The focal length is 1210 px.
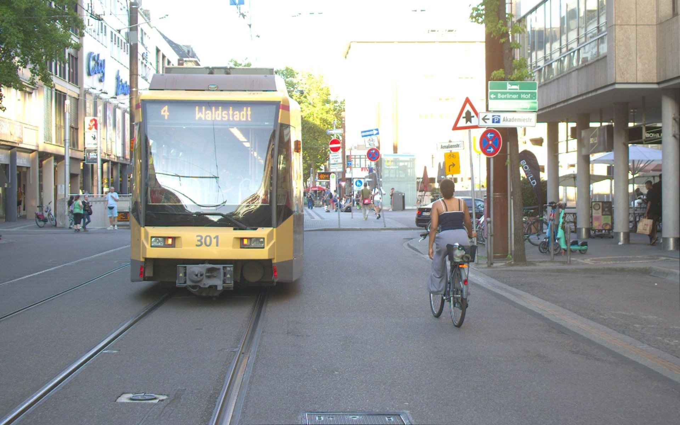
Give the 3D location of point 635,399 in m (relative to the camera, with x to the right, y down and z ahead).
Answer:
(2.29, 1.46, 9.33)

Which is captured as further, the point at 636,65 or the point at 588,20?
the point at 588,20

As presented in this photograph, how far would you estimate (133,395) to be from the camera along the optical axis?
926cm

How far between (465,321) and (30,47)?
76.9 feet

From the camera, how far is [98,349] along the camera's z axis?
12134 millimetres

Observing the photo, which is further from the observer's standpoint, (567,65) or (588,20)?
(567,65)

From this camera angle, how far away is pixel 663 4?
91.9 ft

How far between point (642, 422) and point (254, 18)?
19496 millimetres

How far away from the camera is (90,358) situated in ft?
37.7

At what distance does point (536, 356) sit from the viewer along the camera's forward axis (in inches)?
466

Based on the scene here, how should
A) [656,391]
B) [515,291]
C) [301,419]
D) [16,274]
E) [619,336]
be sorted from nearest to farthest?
[301,419], [656,391], [619,336], [515,291], [16,274]

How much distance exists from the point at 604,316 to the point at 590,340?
7.94ft

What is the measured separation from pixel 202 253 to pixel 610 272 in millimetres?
9638

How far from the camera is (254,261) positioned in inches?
628

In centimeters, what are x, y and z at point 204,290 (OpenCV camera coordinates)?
(-183, 113, 1670)

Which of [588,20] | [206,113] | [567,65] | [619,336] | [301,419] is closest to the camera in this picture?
[301,419]

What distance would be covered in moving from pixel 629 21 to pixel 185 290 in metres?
16.0

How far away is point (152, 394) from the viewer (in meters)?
9.42

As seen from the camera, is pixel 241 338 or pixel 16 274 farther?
pixel 16 274

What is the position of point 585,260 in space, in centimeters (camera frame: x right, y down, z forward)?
(534, 113, 2613)

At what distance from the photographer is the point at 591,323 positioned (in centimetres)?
1501

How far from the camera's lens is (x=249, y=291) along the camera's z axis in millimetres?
18452

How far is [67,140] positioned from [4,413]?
6615 cm
